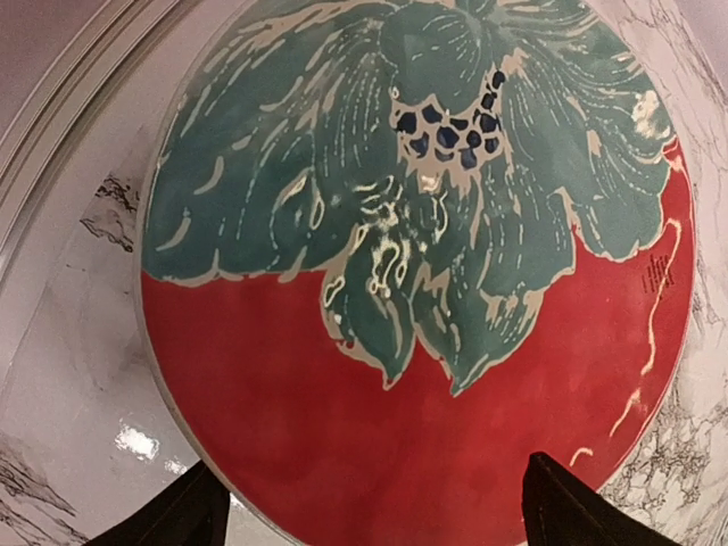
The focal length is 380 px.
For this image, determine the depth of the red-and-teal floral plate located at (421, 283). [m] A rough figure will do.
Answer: 0.11 m
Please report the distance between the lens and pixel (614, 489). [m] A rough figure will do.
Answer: 0.19 m
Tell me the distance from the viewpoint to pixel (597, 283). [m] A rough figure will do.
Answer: 0.13 m
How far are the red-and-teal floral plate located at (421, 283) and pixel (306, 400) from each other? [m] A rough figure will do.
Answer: 0.05 m
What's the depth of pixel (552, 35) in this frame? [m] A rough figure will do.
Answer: 0.11 m
